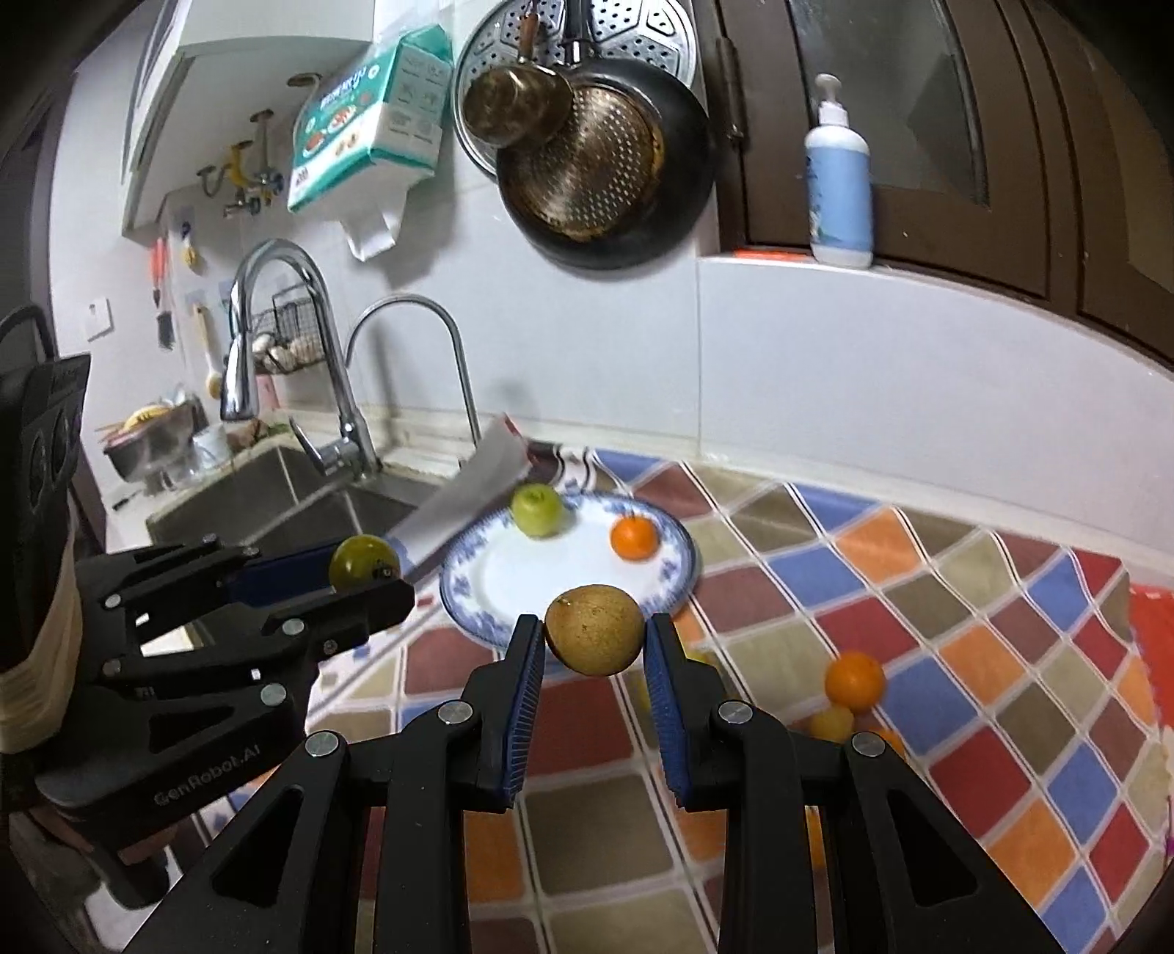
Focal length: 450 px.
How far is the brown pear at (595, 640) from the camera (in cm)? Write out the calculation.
Actual size ~ 2.5 cm
Endpoints: (595, 585), (595, 676)
Size in the image = 676 - 585 = 91 px
Depth = focal length * actual size / size in the image = 450 * 2.5 / 91 = 12.4 cm
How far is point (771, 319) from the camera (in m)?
0.36
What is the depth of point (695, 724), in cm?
7.6
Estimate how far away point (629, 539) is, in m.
0.38
